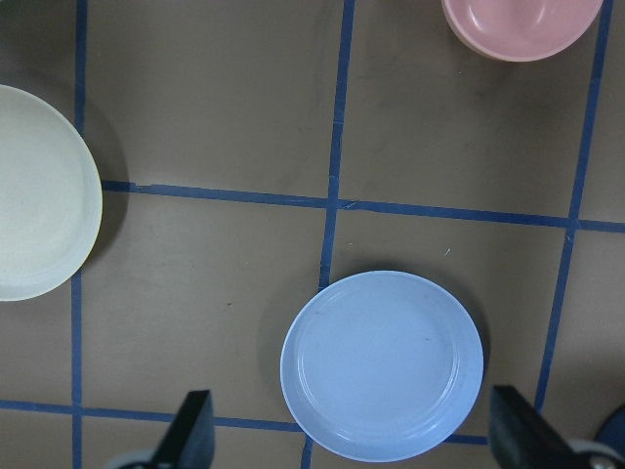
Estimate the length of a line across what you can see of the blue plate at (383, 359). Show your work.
Physical span ≈ 20.1 cm
Edge pixels: (280, 366), (482, 366)
Apparent span = 482 - 280 = 202 px
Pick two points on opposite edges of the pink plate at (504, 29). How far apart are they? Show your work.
Physical span ≈ 11.1 cm
Edge pixels: (453, 30), (585, 30)
Apparent span = 585 - 453 = 132 px
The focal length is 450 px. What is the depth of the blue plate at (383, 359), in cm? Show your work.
Distance = focal length · physical span / apparent span = 450 · 20.1 / 202 = 44.8 cm
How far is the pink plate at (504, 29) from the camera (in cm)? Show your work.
Distance = focal length · physical span / apparent span = 450 · 11.1 / 132 = 37.8 cm
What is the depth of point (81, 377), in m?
0.471
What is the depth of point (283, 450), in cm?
48.6
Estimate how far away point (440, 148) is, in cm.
43.7
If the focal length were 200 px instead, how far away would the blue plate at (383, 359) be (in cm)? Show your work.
Distance = focal length · physical span / apparent span = 200 · 20.1 / 202 = 19.9 cm
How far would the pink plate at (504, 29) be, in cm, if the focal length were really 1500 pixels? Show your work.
Distance = focal length · physical span / apparent span = 1500 · 11.1 / 132 = 126.1 cm
